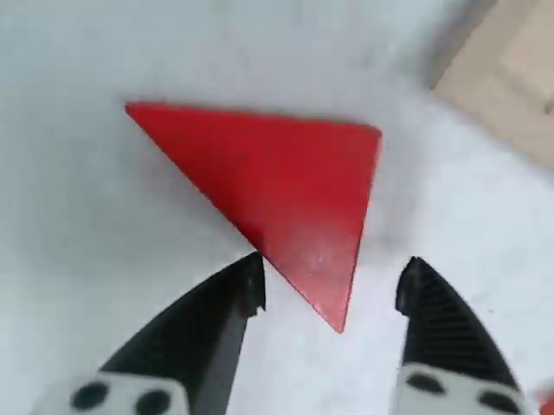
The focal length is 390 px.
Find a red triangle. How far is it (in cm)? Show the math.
Location: (289, 179)
Edges: (231, 221), (334, 122)
Span in the image = √((334 − 231)² + (221 − 122)²) = 143 px
Real span ≈ 4.3 cm
Distance = focal length × real span / span in the image = 390 × 4.3 / 143 = 11.7 cm
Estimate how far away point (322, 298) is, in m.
0.126
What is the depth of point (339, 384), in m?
0.155
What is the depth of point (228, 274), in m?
0.115
